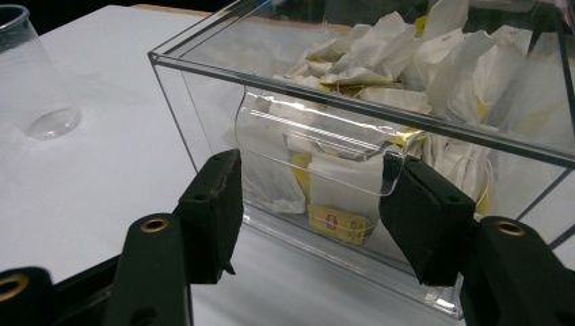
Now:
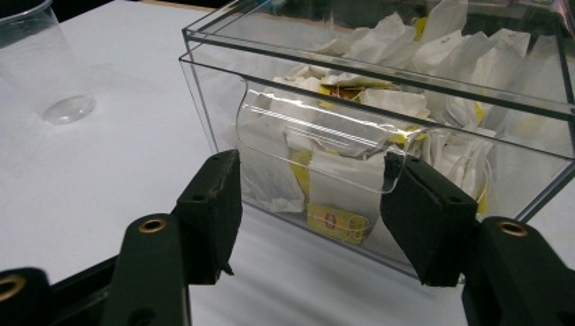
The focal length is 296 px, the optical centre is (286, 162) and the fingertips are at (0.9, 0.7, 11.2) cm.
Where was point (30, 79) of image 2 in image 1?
[11, 94]
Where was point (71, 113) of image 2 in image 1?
[56, 127]
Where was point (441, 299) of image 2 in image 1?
out of view
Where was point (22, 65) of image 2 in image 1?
[2, 81]
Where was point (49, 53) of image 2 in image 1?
[30, 67]
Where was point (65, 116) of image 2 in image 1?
[51, 130]
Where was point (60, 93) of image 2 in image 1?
[43, 107]
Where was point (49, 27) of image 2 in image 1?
[29, 41]
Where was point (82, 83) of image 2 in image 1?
[67, 96]
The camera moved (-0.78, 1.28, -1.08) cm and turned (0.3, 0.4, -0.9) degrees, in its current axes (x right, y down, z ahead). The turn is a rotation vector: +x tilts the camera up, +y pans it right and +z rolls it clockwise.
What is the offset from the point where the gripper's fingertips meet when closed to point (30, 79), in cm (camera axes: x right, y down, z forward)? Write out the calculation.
Match in image 1: (11, 94)
Lens distortion: small
With the camera's turn undone = (11, 94) rotated by (-0.3, -0.4, 0.9) degrees = (9, 91)
Shift in x = 9 − 30 = -21 px
Pixels from centre = 9 − 286 = -277 px
Depth = (focal length × move right − pixels from centre × move ahead) ÷ shift = (296 × (-0.78) − (-277) × (-1.08)) ÷ (-21) = (-230.88 − 299.16) ÷ (-21) = -530.04 ÷ (-21) = 25.2 cm
Right of the camera ≈ -22.1 cm
Down from the camera ≈ -7.2 cm
From the fingertips = (right, down, depth) − fingertips = (-22.1, -7.2, 25.2) − (0.9, 0.7, 11.2) = (-23.0, -7.9, 14.0) cm
Between the fingers? no
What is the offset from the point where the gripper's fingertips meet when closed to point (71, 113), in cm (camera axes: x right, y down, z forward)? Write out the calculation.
Match in image 1: (56, 127)
Lens distortion: small
With the camera's turn undone = (56, 127) rotated by (-0.3, -0.4, 0.9) degrees = (53, 125)
Shift in x = 53 − 71 = -18 px
Pixels from centre = 53 − 286 = -233 px
Depth = (focal length × move right − pixels from centre × move ahead) ÷ shift = (296 × (-0.78) − (-233) × (-1.08)) ÷ (-18) = (-230.88 − 251.64) ÷ (-18) = -482.52 ÷ (-18) = 26.8 cm
Right of the camera ≈ -19.8 cm
Down from the camera ≈ -4.5 cm
From the fingertips = (right, down, depth) − fingertips = (-19.8, -4.5, 26.8) − (0.9, 0.7, 11.2) = (-20.7, -5.2, 15.6) cm
Between the fingers? no
